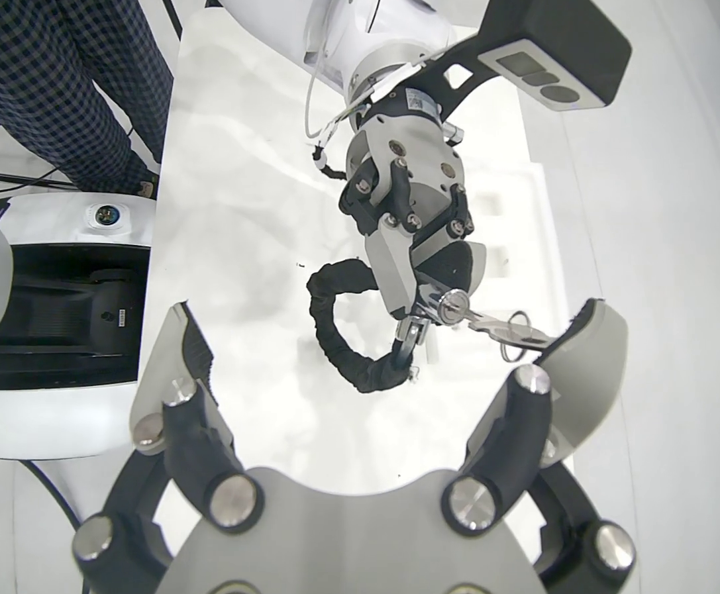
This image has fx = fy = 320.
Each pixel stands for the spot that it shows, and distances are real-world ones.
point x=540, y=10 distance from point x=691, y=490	67.1 inches
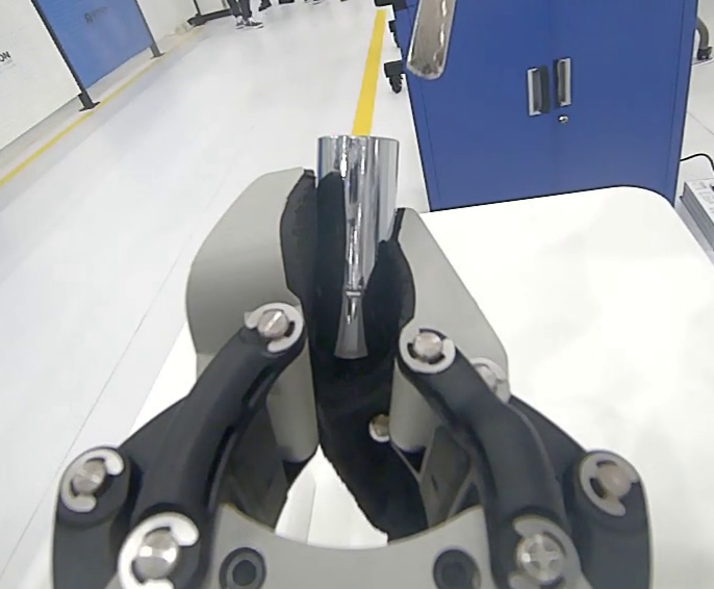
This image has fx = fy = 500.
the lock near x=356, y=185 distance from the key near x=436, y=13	1.6 inches
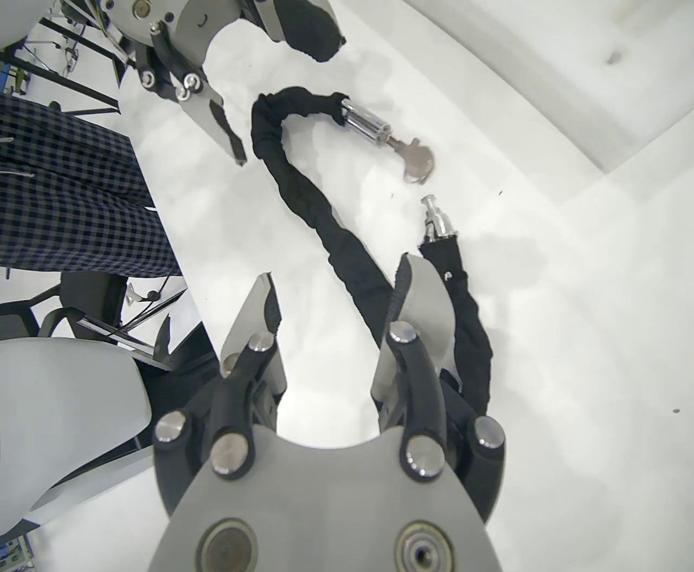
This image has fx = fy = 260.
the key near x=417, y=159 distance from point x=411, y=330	6.9 inches
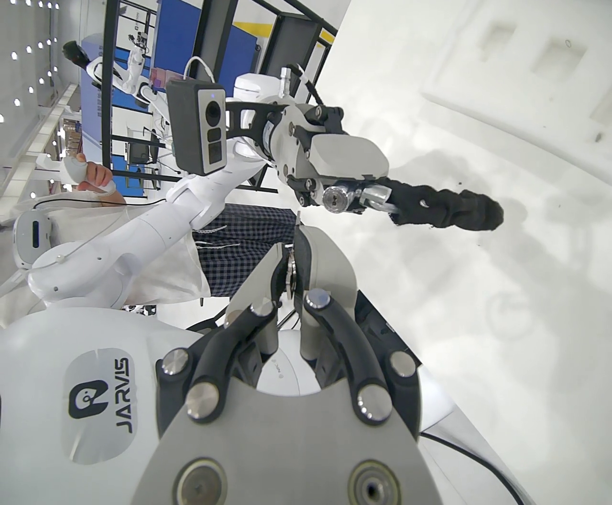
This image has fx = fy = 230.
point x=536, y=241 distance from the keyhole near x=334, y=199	14.1 inches
